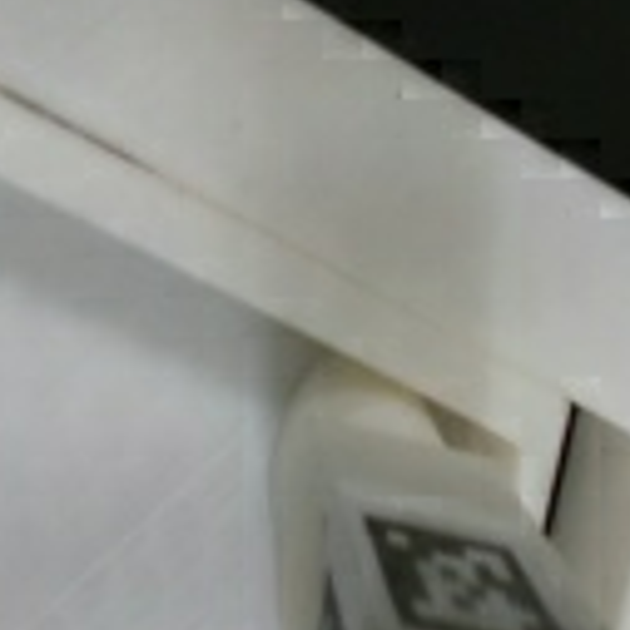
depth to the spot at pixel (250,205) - 12.2 centimetres
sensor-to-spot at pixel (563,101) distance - 15.1 centimetres
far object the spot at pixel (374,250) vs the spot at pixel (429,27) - the spot at pixel (429,27)
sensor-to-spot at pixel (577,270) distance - 12.7 centimetres
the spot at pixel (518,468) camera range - 13.1 centimetres
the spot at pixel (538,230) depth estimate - 12.6 centimetres
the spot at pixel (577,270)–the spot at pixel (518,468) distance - 2.1 centimetres
